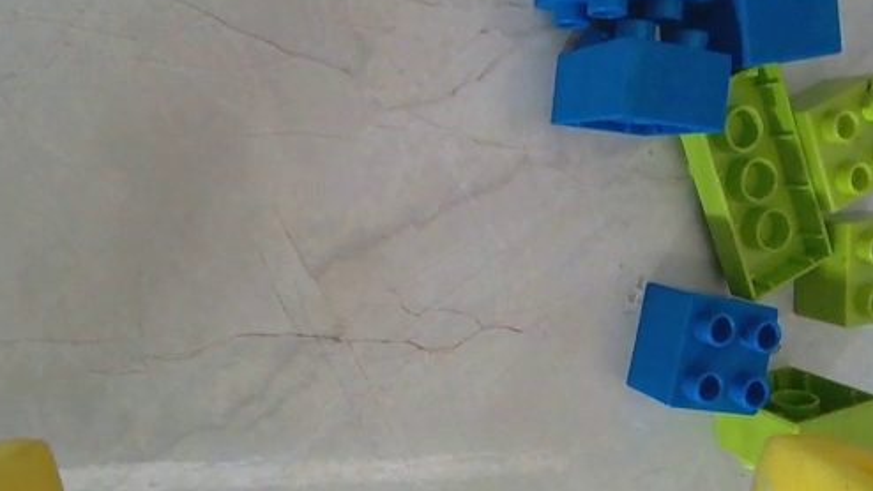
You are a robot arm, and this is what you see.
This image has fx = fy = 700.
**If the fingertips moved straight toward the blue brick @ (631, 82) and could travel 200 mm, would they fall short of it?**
nope

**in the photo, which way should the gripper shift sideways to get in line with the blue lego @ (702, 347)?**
right

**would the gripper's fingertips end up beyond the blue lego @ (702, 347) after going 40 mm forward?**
nope

